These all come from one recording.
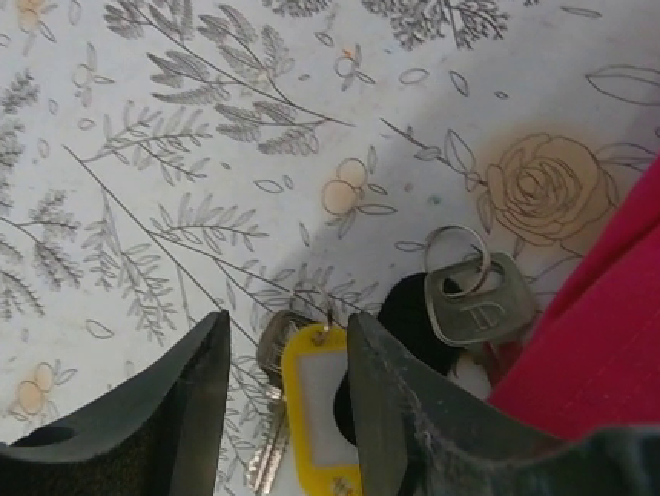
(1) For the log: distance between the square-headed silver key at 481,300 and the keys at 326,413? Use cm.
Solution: 5
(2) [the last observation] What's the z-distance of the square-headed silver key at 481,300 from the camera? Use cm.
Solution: 15
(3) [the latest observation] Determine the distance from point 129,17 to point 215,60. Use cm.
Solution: 4
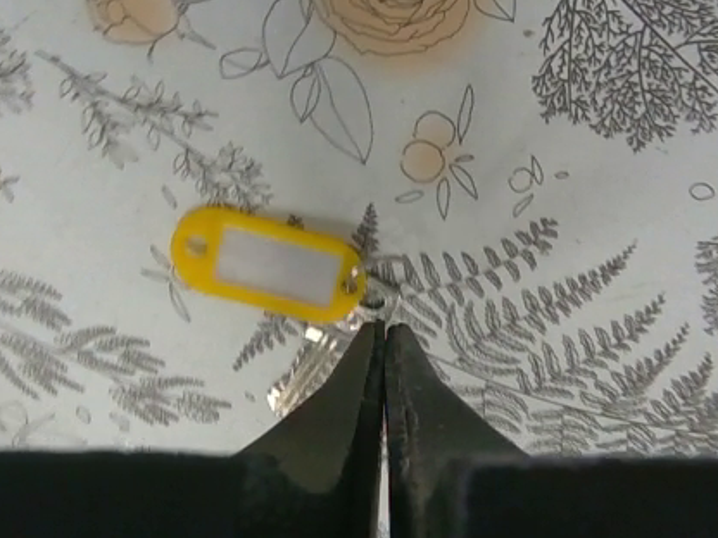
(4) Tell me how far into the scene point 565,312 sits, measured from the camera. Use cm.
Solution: 18
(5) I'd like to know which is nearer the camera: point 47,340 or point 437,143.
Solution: point 437,143
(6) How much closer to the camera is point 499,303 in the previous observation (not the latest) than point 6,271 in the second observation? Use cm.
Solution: 3
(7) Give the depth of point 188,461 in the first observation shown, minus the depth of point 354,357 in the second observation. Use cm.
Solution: -3
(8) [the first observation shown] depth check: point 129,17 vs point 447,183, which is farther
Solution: point 129,17
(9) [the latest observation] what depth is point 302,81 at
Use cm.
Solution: 15
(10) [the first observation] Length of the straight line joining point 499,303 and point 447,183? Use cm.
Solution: 3
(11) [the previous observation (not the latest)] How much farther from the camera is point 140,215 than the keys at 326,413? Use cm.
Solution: 3
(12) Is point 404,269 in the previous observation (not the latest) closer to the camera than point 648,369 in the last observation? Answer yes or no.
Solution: Yes.
